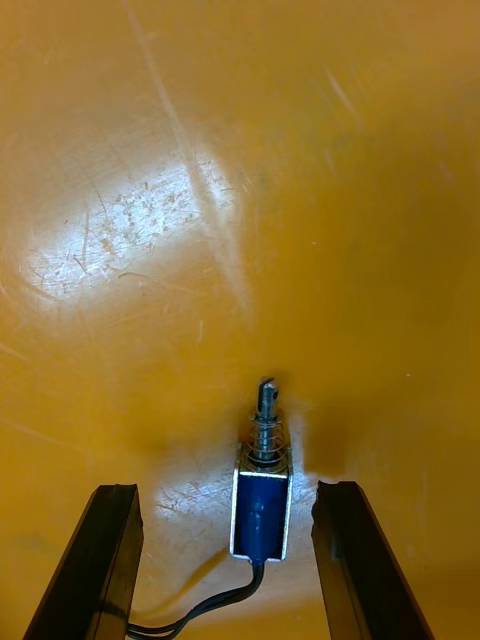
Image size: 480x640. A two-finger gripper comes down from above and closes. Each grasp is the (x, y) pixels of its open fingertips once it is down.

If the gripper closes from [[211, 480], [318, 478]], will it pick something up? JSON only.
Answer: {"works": true}

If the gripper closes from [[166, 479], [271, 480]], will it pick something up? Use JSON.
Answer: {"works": false, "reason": "finger_hits_object"}

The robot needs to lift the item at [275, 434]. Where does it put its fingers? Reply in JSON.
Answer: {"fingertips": [[198, 464], [333, 473]]}

